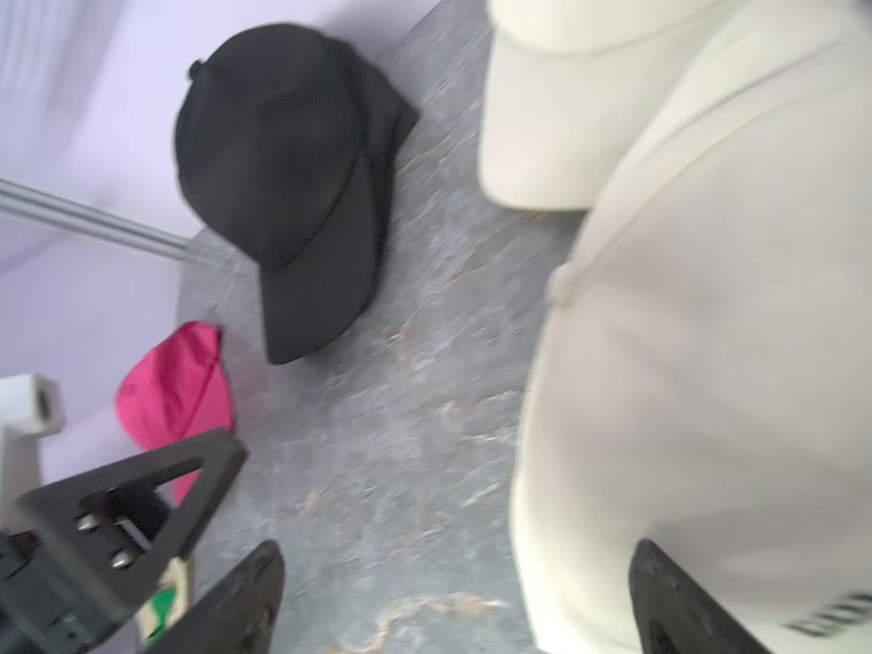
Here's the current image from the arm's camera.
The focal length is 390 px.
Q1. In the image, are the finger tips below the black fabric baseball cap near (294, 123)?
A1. Yes.

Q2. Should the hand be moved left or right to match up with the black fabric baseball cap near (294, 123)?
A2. Left.

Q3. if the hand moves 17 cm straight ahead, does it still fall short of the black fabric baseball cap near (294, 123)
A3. Yes.

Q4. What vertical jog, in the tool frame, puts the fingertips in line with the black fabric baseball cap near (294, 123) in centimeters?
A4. Up 9.3 cm.

